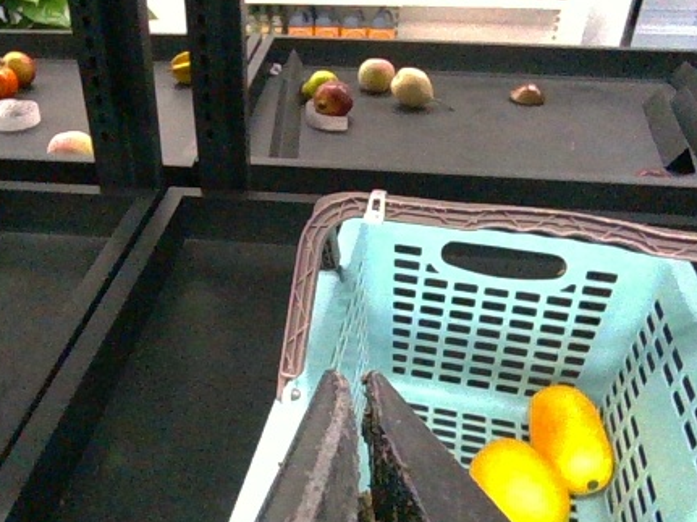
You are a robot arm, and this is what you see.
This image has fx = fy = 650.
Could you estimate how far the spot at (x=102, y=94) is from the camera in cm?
80.0 centimetres
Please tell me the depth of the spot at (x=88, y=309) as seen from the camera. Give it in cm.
66.5 centimetres
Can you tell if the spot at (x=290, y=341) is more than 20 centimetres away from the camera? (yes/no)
yes
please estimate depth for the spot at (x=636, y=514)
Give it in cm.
49.8 centimetres
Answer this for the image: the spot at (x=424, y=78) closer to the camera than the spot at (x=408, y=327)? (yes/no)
no
